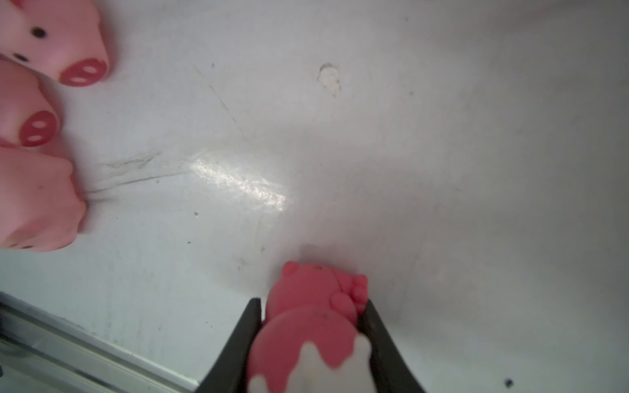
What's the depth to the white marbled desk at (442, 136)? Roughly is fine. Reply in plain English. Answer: Estimated at 79 millimetres.
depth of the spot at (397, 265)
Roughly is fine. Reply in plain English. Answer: Its depth is about 95 millimetres.
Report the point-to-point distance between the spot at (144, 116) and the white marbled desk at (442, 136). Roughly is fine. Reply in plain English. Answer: About 119 millimetres, straight-line.
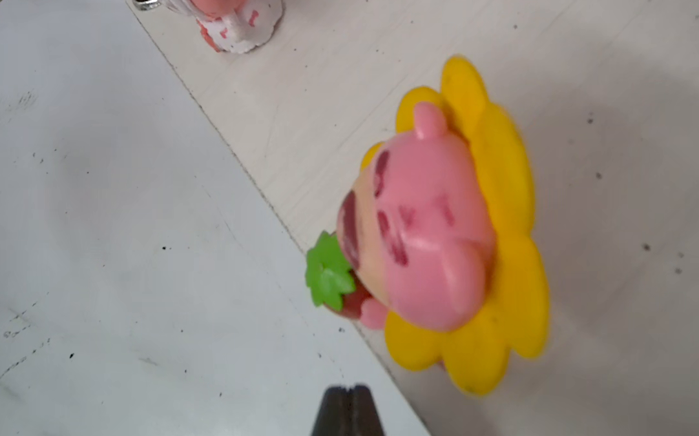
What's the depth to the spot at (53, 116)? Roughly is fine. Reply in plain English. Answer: Estimated at 332 millimetres.
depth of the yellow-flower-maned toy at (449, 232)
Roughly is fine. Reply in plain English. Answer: Its depth is about 73 millimetres.
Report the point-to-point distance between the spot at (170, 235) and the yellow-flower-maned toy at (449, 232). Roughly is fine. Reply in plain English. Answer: About 214 millimetres, straight-line.
